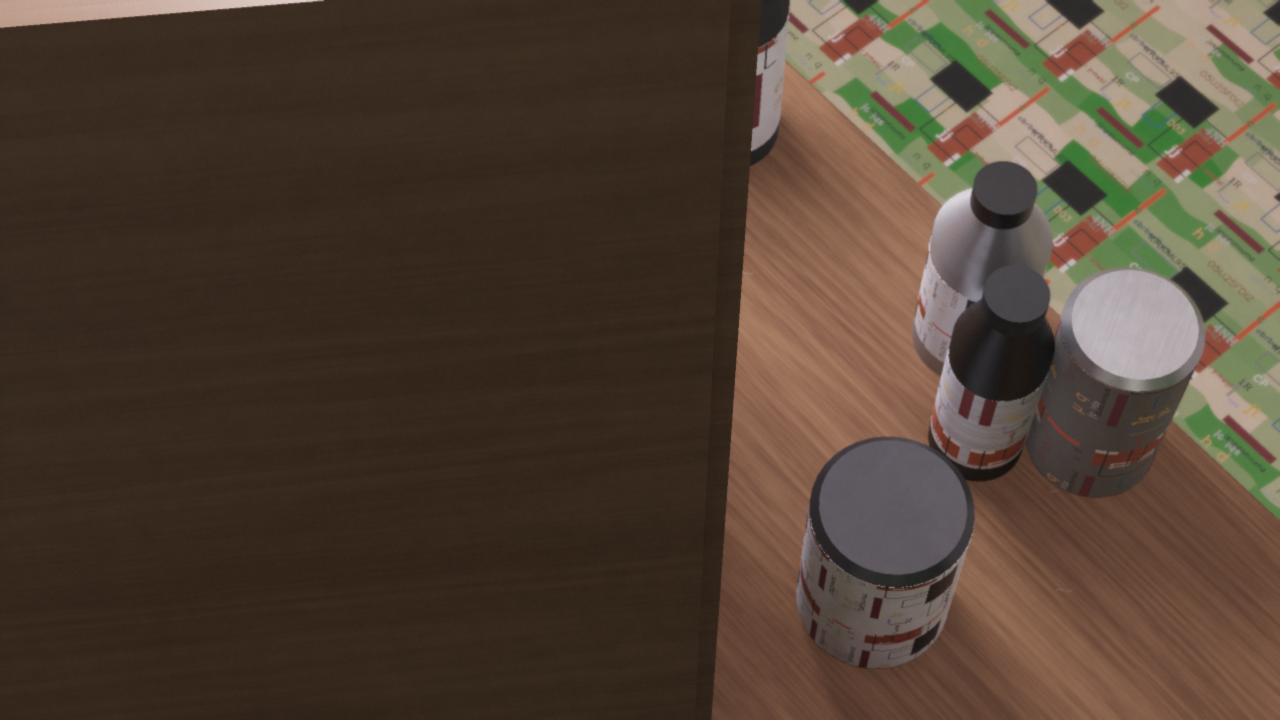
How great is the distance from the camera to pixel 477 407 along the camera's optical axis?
63.2 centimetres

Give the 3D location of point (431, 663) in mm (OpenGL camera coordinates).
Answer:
(-77, -112, -804)

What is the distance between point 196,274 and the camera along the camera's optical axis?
1.817 feet

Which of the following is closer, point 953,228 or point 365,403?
point 365,403

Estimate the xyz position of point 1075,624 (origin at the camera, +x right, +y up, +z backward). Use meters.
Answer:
(0.212, -0.129, -1.066)

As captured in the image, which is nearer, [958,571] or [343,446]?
[343,446]

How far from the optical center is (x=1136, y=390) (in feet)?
3.260

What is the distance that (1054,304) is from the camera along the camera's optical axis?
2.197m

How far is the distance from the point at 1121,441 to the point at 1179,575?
0.284ft

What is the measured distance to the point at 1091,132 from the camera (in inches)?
90.45

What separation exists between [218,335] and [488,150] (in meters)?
0.108

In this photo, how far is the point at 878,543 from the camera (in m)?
0.967

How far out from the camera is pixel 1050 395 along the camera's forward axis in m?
1.047

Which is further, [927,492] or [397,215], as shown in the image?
[927,492]

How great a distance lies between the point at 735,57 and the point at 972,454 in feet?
1.981

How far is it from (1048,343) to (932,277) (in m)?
0.083

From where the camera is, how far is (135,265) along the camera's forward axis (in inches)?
21.54
